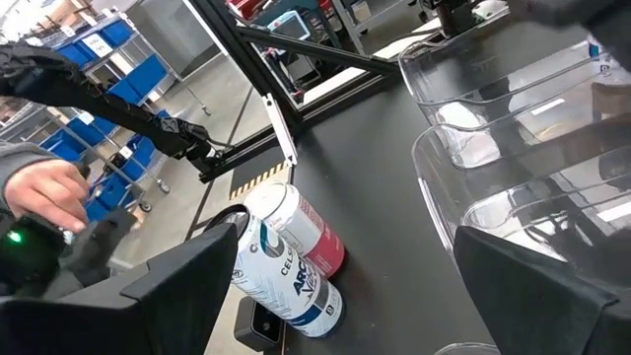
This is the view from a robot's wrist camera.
depth check: pixel (311, 98) beyond pixel (45, 121)? (Y/N)
=> N
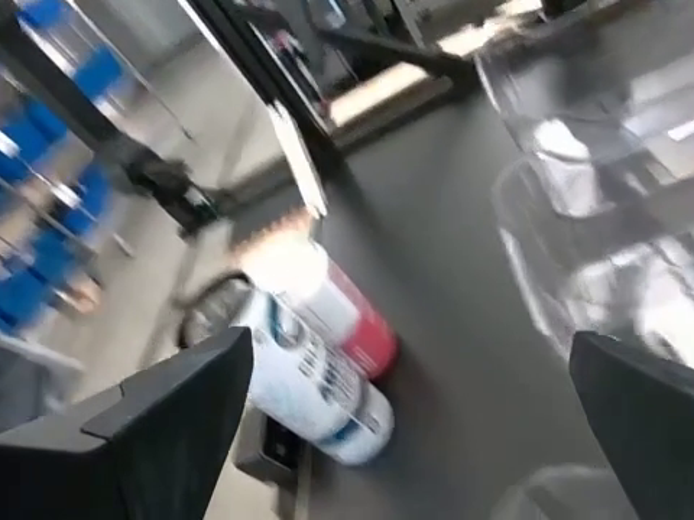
depth check: pixel (240, 139) beyond pixel (363, 428)? (Y/N)
=> Y
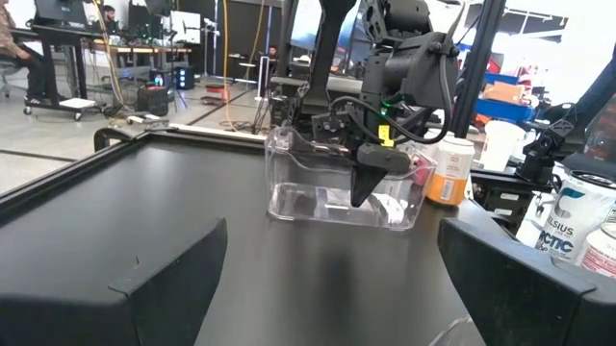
depth check: pixel (348, 137) beyond pixel (277, 312)? (Y/N)
=> Y
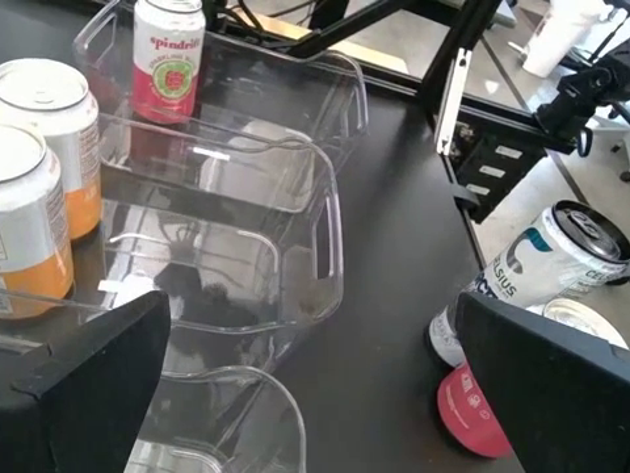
depth check: pixel (47, 19) beyond pixel (604, 189)? (Y/N)
=> N
